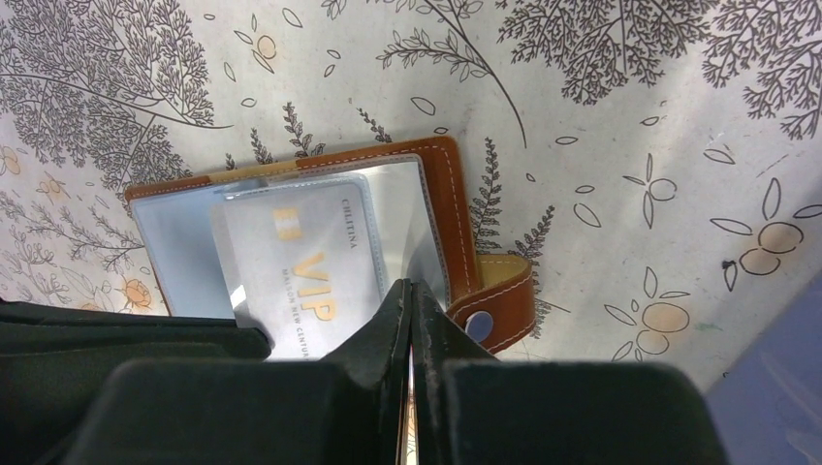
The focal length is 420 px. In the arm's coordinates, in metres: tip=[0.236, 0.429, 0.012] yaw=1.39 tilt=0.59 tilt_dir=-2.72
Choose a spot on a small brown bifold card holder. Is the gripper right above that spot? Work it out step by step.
Small brown bifold card holder: at (487, 293)
Where the gripper would land: (420, 279)
Gap right in the image ≈ 0.027 m
Gap up in the image ≈ 0.005 m (measured parallel to the ground, though from here the point appears below the landing spot)
Image right, in the arm's axes = (cos(yaw), sin(yaw)) = (cos(1.39), sin(1.39)) = (0.180, 0.984)
Image up, in the arm's axes = (-sin(yaw), cos(yaw)) = (-0.984, 0.180)
Move = gap right × image right + gap up × image up = 0.027 × (0.180, 0.984) + 0.005 × (-0.984, 0.180) = (0.000, 0.027) m
Goal = tip + move = (0.236, 0.429) + (0.000, 0.027) = (0.236, 0.456) m
Length of the move = √(0.000² + 0.027²) = 0.027 m
Lined up (within 0.02 m)? 0.027 ≥ 0.02, so no
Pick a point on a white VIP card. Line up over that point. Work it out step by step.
White VIP card: at (295, 232)
Where the gripper would land: (420, 279)
Gap right in the image ≈ -0.040 m
Gap up in the image ≈ 0.020 m
Image right, in the arm's axes = (cos(yaw), sin(yaw)) = (cos(1.39), sin(1.39)) = (0.180, 0.984)
Image up, in the arm's axes = (-sin(yaw), cos(yaw)) = (-0.984, 0.180)
Move = gap right × image right + gap up × image up = -0.040 × (0.180, 0.984) + 0.020 × (-0.984, 0.180) = (-0.027, -0.036) m
Goal = tip + move = (0.236, 0.429) + (-0.027, -0.036) = (0.209, 0.393) m
Length of the move = √((-0.027)² + (-0.036)²) = 0.045 m
Lined up before the move (within 0.02 m)? 0.045 ≥ 0.02, so no
